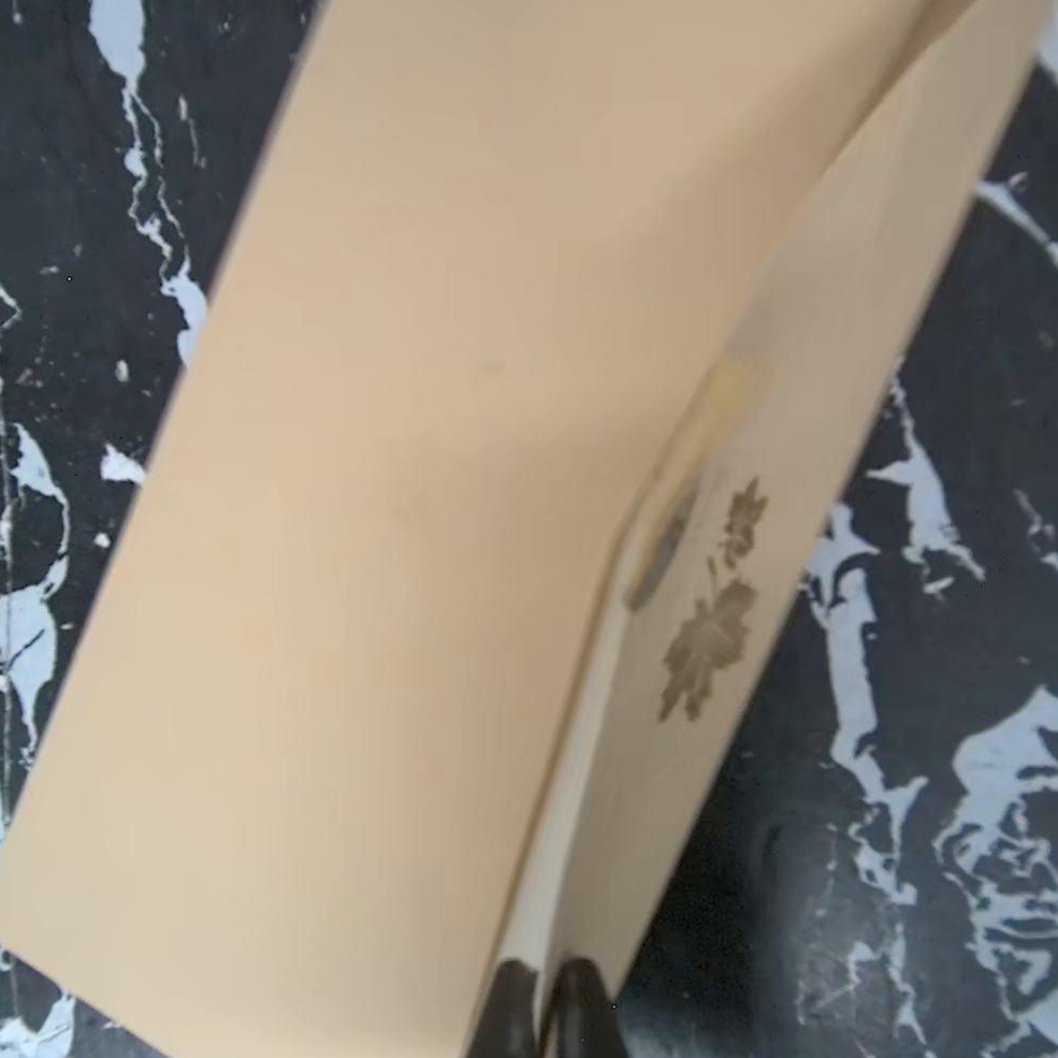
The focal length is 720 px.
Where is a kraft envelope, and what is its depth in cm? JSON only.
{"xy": [606, 209], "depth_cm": 11.8}
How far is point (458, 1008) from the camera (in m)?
0.123
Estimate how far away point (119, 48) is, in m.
0.132
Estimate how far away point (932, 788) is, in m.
0.115
